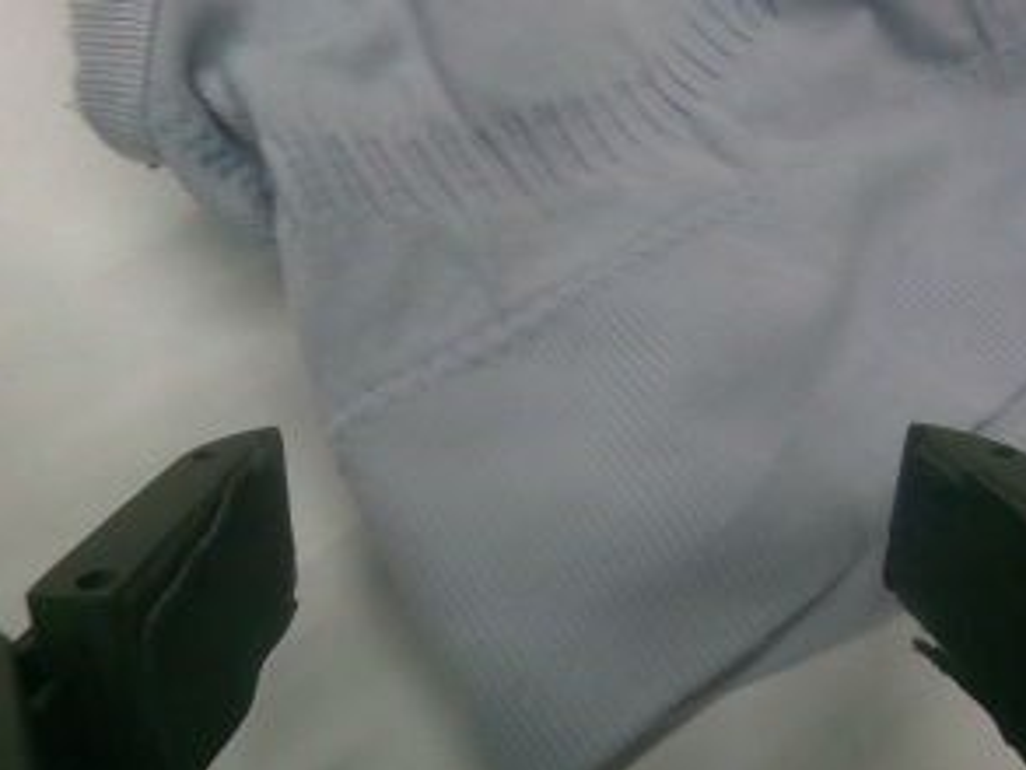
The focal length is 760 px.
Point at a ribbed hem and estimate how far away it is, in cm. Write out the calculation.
Position in the image: (103, 43)
Edges: (75, 82), (145, 82)
Size in pixels = 145 - 75 = 70 px
Physical size ≈ 1.0 cm
Distance = focal length · physical size / size in pixels = 760 · 1.0 / 70 = 10.9 cm
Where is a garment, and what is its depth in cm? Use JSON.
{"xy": [688, 236], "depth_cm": 12.8}
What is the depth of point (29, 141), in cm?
15.6
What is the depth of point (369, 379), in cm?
10.4
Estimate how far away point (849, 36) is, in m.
0.154
